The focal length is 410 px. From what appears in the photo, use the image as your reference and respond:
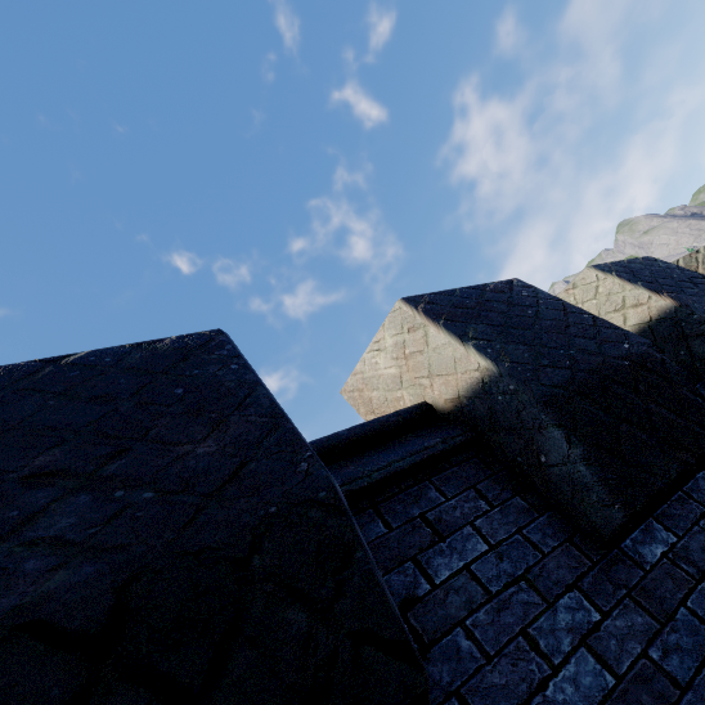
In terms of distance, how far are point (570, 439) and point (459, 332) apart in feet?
2.84

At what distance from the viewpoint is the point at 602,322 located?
296 cm

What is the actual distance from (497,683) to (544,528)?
793 mm

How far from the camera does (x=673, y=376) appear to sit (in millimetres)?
2617

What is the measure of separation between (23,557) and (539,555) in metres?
1.96

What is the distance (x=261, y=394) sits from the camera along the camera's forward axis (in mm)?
1794

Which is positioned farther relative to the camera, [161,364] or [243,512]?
[161,364]

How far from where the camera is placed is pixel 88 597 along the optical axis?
1055mm

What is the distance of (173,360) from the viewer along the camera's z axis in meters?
1.92

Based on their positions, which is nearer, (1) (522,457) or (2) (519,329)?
(1) (522,457)

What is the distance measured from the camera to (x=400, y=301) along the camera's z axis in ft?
9.39

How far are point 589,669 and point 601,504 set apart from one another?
2.20 feet

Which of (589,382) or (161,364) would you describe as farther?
(589,382)

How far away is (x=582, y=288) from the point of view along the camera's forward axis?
14.0 ft

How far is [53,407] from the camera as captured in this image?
1.57 m

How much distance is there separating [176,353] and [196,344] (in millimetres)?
113

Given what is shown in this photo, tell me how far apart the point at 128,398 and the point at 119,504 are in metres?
0.53

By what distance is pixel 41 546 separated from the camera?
113 cm

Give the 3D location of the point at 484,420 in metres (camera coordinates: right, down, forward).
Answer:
(0.78, 0.40, 2.40)

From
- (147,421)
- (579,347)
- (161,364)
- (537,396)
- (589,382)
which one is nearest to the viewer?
(147,421)

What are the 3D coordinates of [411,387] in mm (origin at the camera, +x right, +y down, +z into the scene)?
(421, 254, 2919)

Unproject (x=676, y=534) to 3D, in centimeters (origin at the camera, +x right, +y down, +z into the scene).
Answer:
(167, 94, 209)

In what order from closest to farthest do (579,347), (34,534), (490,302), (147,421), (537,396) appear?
(34,534) < (147,421) < (537,396) < (579,347) < (490,302)
